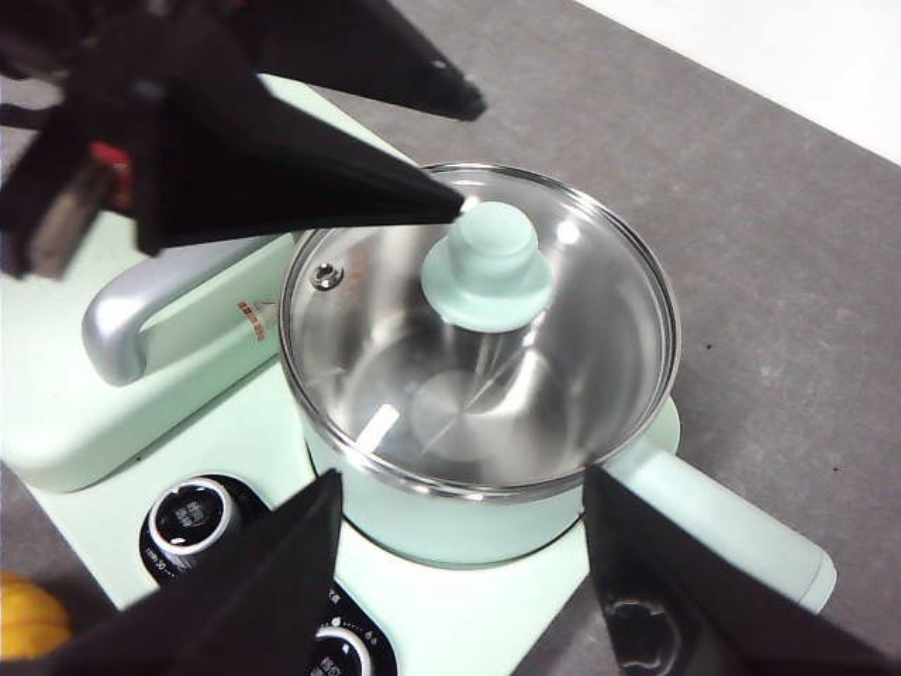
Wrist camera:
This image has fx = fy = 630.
fingertips → the lid (mm):
119
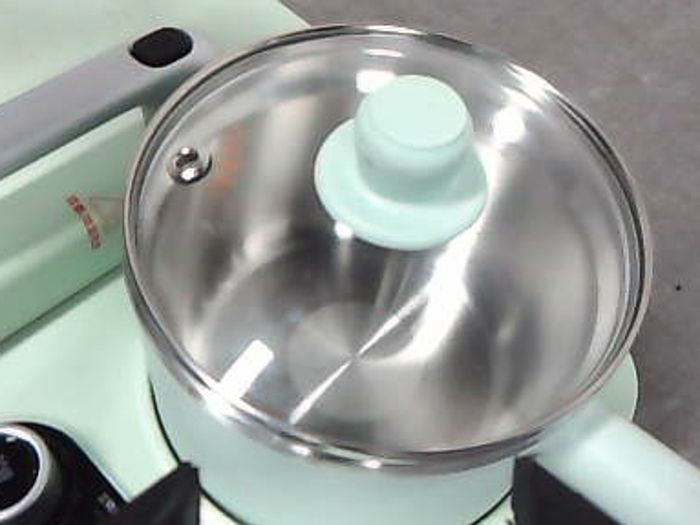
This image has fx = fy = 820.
fingertips → the lid (mm):
110
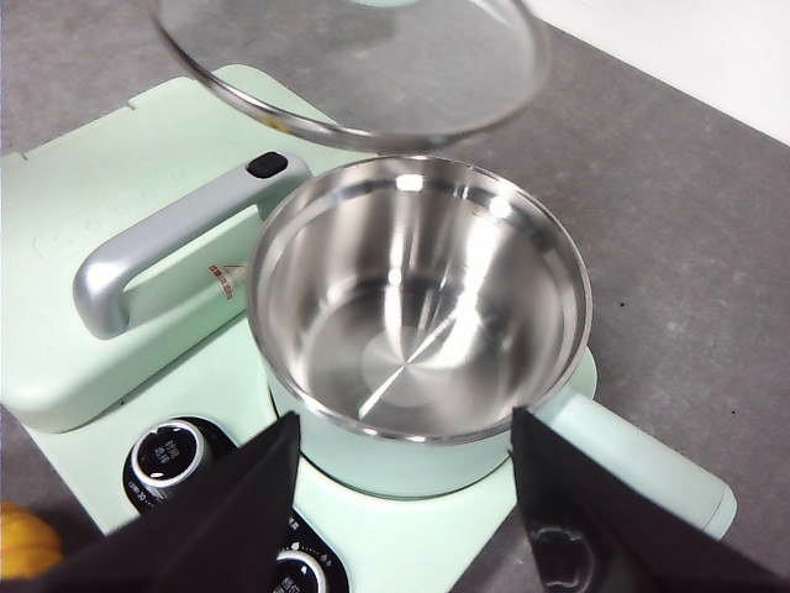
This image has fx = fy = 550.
fingertips → the steamer @ (420, 310) (mm):
204
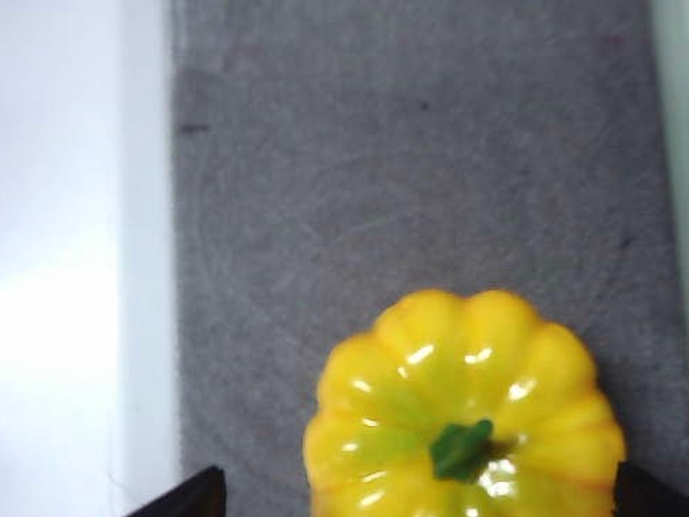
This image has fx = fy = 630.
fingertips → the pumpkin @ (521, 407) (mm):
33
